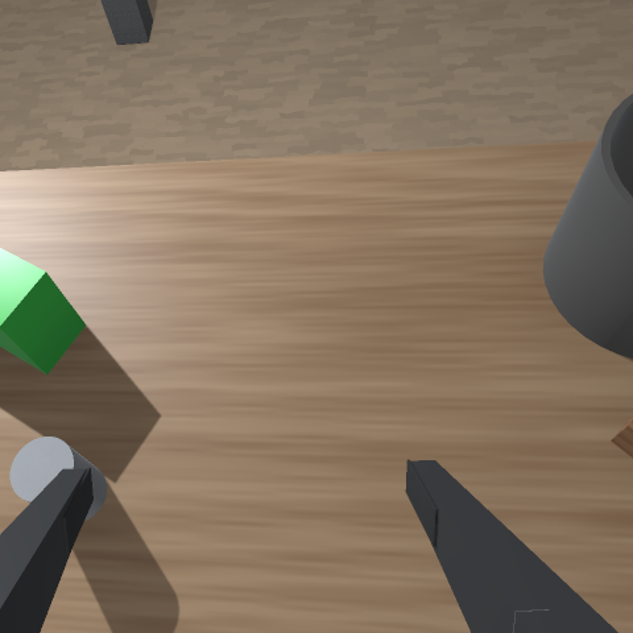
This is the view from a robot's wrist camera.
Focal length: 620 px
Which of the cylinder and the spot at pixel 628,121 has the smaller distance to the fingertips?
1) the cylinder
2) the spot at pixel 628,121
1)
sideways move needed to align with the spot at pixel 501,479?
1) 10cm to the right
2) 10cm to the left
1)
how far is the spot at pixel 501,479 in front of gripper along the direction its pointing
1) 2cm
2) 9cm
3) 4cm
2)
